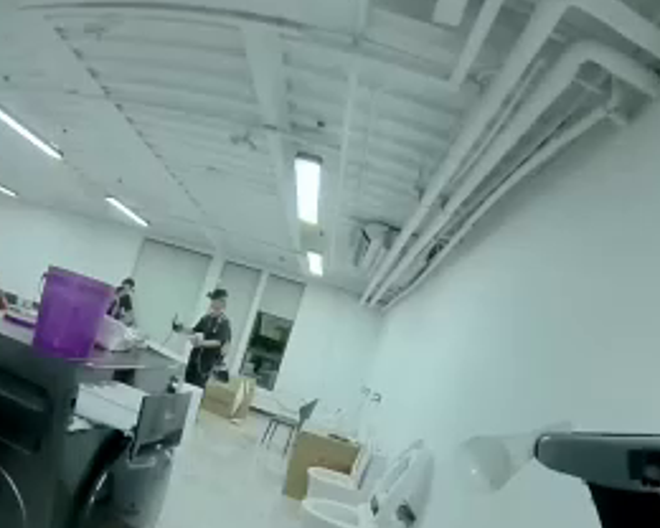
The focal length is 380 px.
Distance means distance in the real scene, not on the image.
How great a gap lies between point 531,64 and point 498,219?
1232 mm

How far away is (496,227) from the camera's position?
2.485m

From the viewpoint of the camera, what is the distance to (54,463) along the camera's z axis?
0.561 m

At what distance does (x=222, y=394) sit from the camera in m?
4.712

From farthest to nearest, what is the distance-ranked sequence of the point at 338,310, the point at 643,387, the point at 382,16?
the point at 338,310 → the point at 382,16 → the point at 643,387

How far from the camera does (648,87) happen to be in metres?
1.144

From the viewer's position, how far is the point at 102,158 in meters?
4.222

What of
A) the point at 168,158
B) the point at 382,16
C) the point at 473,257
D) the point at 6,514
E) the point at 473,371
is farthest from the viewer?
the point at 168,158

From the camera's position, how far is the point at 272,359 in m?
4.555

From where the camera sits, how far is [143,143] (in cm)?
378.2

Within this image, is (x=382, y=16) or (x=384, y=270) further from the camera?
(x=384, y=270)

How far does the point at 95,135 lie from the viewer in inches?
149.87

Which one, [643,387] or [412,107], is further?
[412,107]

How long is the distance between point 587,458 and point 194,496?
280.1 centimetres

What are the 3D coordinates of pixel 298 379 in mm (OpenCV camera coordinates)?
(-392, 1393, 4499)

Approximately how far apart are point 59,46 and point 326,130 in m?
2.079

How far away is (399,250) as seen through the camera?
361.3 centimetres

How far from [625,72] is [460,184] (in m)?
1.210

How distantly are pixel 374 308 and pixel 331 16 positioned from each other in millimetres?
3650

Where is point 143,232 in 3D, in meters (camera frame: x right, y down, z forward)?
(-2.377, -0.478, 4.751)

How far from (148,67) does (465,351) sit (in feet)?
9.633

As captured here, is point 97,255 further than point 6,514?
Yes

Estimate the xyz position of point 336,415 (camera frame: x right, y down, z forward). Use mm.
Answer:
(76, 1794, 4327)
